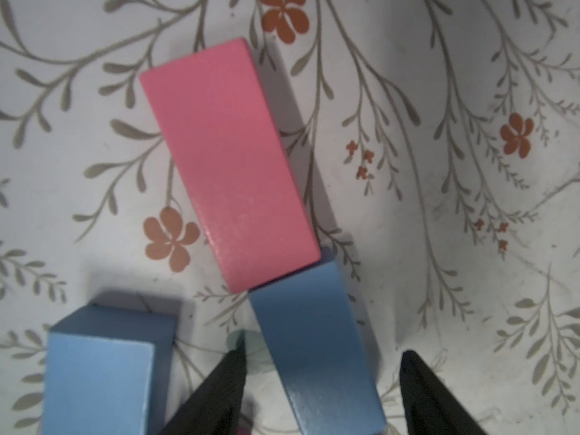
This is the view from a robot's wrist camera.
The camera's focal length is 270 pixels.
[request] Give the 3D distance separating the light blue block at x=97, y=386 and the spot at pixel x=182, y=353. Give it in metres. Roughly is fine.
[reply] 0.02 metres
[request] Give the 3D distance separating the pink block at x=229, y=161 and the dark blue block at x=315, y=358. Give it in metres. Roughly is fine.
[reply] 0.06 metres
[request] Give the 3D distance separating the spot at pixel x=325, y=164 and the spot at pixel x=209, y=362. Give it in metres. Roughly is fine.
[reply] 0.08 metres
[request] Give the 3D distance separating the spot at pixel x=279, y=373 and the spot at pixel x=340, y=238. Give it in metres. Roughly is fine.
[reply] 0.04 metres
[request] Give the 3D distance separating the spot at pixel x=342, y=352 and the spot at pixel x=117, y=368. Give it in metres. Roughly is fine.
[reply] 0.07 metres
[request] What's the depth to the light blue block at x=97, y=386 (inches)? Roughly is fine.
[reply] 3 inches
